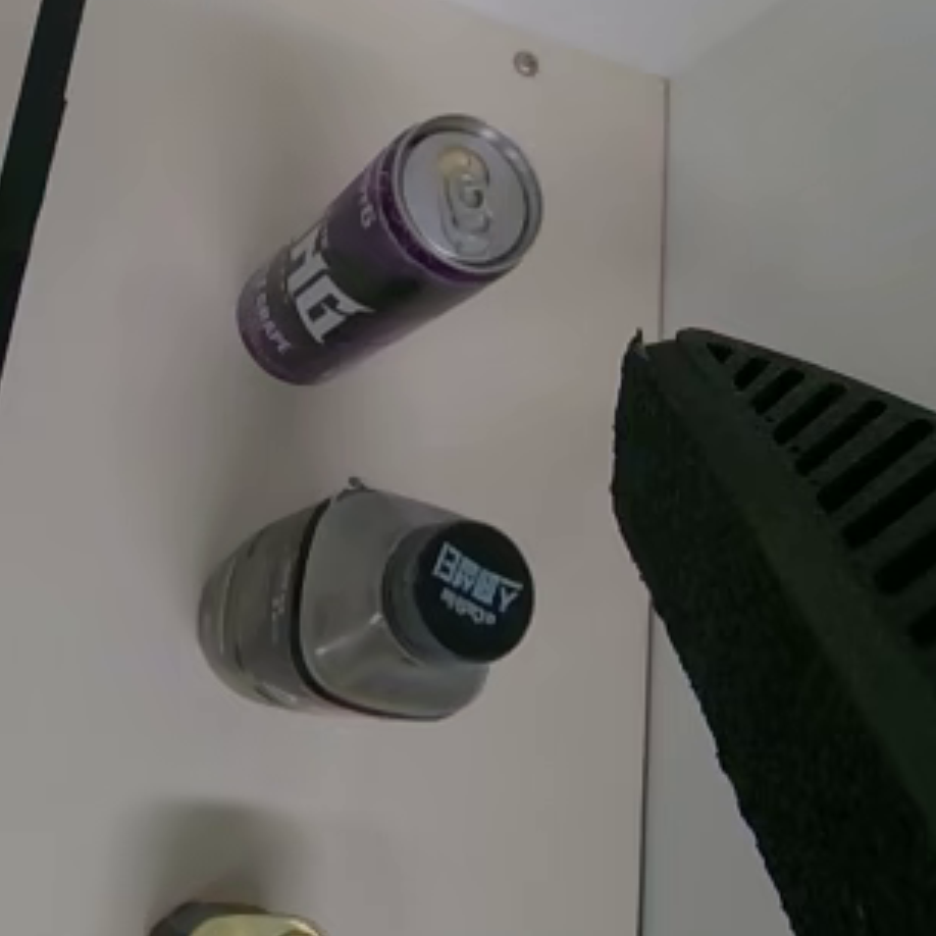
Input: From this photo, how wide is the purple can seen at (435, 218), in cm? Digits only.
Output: 5.1
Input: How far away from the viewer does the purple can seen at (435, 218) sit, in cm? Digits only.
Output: 38.0
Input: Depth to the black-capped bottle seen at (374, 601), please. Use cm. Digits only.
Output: 34.1
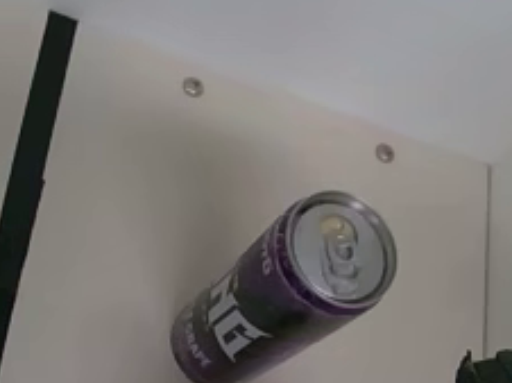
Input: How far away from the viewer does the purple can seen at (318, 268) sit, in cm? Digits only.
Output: 38.1
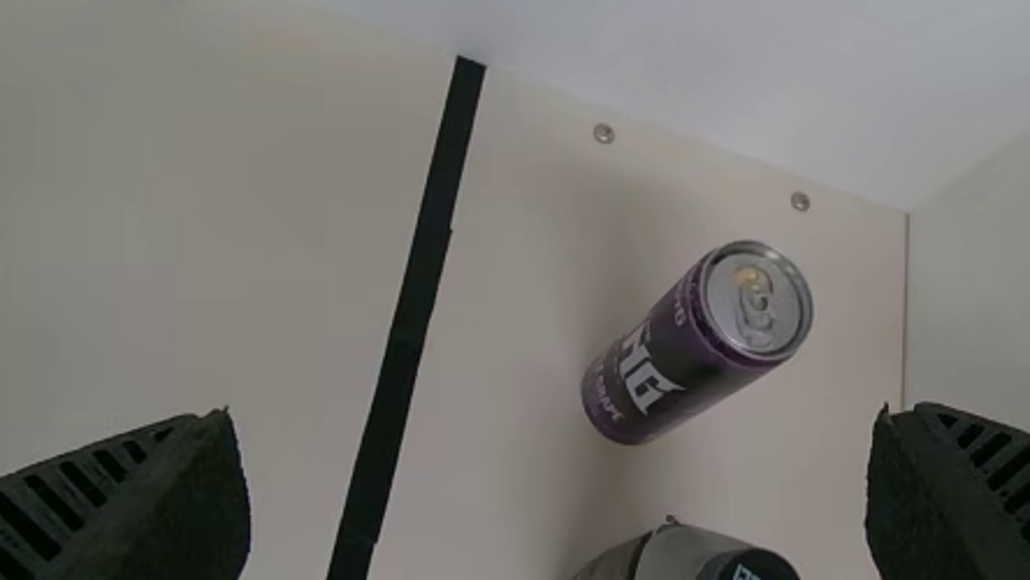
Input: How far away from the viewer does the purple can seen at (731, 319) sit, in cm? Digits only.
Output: 38.0
